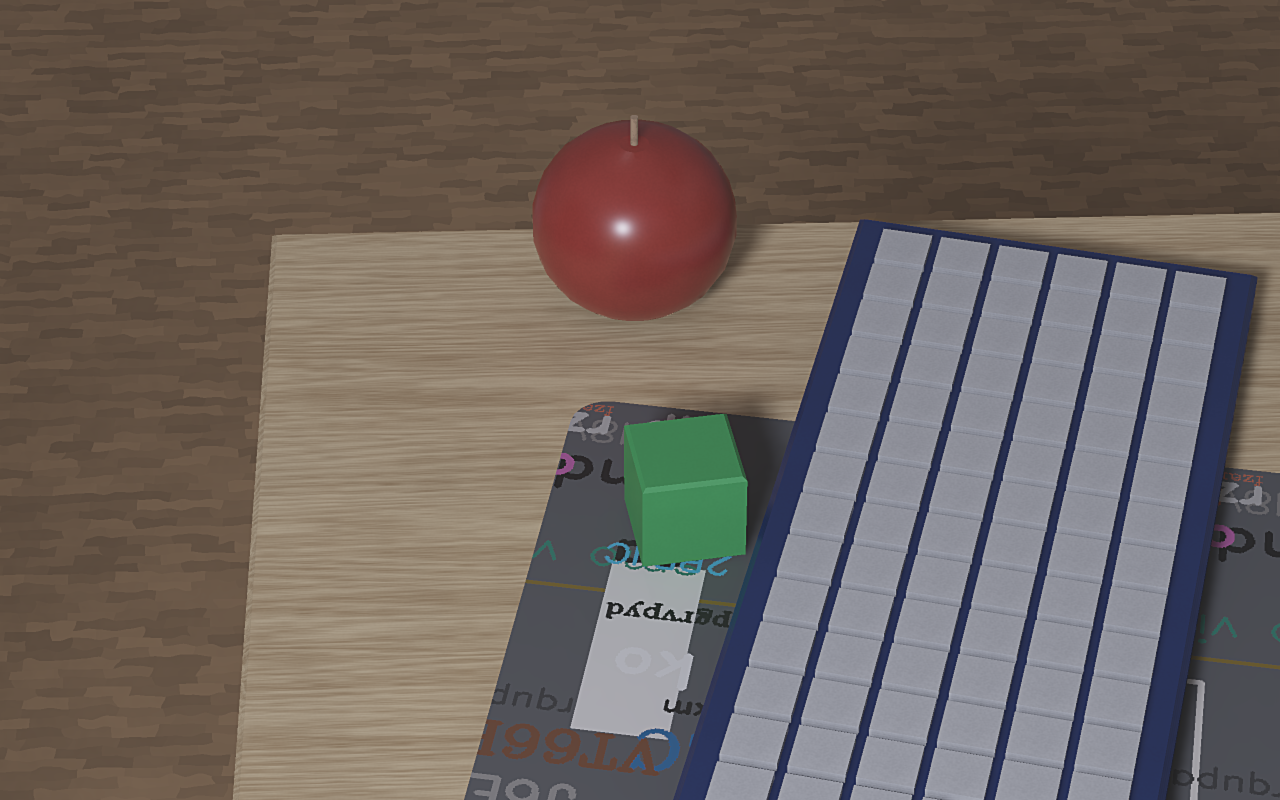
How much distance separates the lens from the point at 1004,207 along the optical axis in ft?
8.478

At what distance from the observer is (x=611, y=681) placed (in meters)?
1.024

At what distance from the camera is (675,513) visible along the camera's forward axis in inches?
41.27

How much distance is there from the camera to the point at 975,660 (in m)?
1.006

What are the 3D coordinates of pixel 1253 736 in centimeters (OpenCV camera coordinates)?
(17.3, 9.5, 100.7)

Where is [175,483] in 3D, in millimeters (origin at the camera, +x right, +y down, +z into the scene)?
(-306, 55, 2352)

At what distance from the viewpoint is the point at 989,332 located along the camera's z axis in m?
1.119

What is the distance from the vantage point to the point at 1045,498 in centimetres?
105.9

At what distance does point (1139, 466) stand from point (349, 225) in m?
1.546

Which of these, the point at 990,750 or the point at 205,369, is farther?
the point at 205,369

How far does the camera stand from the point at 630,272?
43.92 inches

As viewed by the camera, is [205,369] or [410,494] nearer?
[410,494]

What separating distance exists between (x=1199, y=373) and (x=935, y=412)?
0.278 feet

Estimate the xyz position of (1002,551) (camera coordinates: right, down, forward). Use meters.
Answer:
(0.106, 0.044, 1.041)

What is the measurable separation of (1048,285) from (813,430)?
4.15 inches

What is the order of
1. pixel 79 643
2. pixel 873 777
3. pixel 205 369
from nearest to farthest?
1. pixel 873 777
2. pixel 79 643
3. pixel 205 369

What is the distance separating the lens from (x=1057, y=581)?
40.61 inches

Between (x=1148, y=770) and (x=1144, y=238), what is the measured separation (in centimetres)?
26.1

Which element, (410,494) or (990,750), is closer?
(990,750)

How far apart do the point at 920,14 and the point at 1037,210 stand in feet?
0.860

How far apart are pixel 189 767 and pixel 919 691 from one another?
1215 mm

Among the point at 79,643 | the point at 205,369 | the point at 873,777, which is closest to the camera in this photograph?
the point at 873,777

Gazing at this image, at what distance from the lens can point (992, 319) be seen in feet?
3.688
